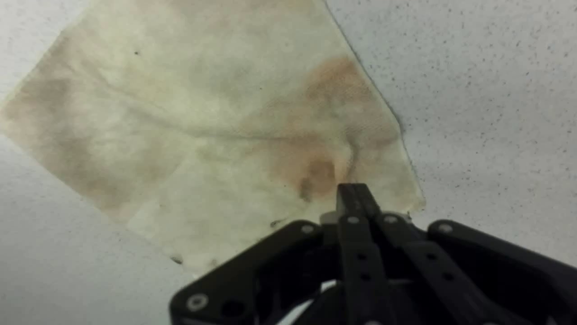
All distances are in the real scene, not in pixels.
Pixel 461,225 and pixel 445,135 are 17 centimetres apart.
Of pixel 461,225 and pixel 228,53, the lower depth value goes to pixel 461,225.
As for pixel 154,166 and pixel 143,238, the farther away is pixel 143,238.
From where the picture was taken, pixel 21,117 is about 28 centimetres away.
